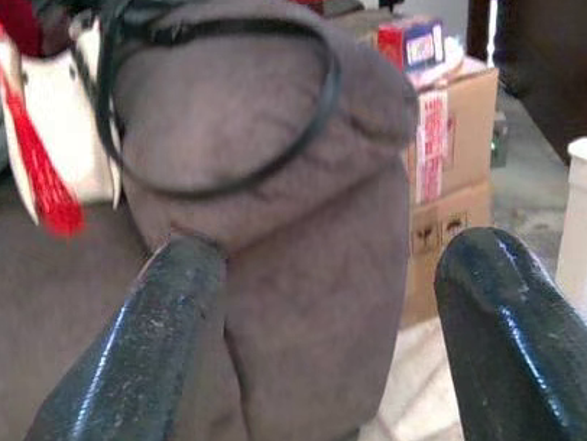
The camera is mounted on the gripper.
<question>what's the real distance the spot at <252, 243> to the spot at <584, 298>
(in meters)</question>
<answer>0.608m.</answer>
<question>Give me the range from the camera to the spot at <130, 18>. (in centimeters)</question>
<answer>75.4cm.</answer>
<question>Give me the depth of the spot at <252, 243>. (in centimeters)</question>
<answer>52.5cm.</answer>
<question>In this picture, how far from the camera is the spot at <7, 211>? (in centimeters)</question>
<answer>63.7cm.</answer>
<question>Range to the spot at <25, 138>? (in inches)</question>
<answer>17.2in.</answer>
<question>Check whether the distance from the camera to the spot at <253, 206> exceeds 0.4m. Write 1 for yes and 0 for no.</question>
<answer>1</answer>
